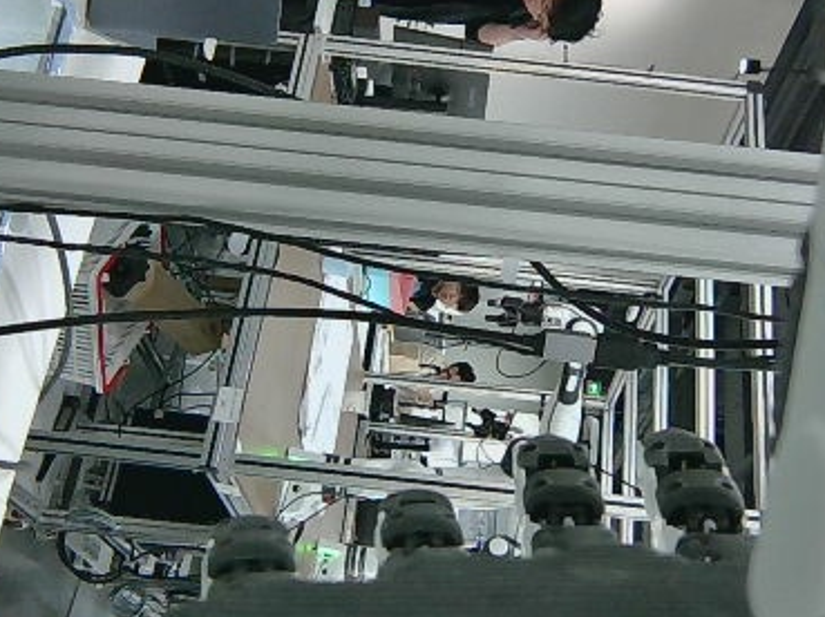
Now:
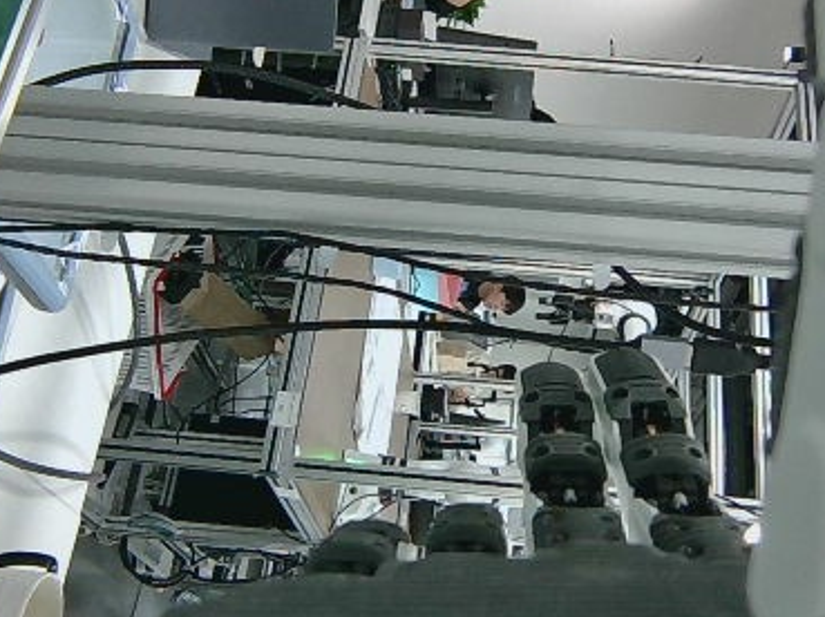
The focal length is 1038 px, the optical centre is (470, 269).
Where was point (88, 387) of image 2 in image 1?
[17, 375]
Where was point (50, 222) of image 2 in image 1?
out of view
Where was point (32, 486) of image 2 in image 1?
out of view
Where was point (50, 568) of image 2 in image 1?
out of view
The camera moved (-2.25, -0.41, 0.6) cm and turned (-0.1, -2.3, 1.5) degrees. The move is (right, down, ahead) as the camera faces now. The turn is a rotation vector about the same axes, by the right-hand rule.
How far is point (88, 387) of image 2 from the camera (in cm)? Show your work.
In image 1: (17, 375)
Lens distortion: small
Without the rotation = (17, 375) rotated by (0.1, 2.3, -1.5) degrees = (69, 383)
Parallax in x = 69 − 88 = -19 px
Pixels from centre = 69 − 470 = -401 px
Depth = (focal length × move right − pixels from centre × move ahead) ÷ parallax = (1038 × (-2.25) − (-401) × 0.6) ÷ (-19) = (-2335.5 − (-240.6)) ÷ (-19) = -2094.9 ÷ (-19) = 110.3 cm
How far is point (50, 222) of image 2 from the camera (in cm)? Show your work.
In image 1: out of view, so can't triangulate
Depth by eye ≈ 49.3 cm
